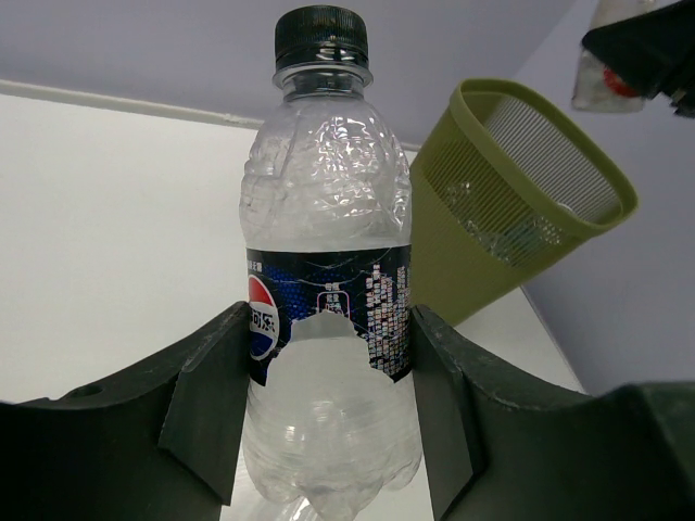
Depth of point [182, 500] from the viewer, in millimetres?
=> Roughly 83 mm
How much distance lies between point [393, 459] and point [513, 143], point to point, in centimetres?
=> Roughly 61.8 cm
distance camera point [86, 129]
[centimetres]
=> Roughly 59.7 cm
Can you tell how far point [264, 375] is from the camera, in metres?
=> Roughly 0.131 m
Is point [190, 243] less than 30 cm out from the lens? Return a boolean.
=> False
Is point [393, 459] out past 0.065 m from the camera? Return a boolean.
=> True
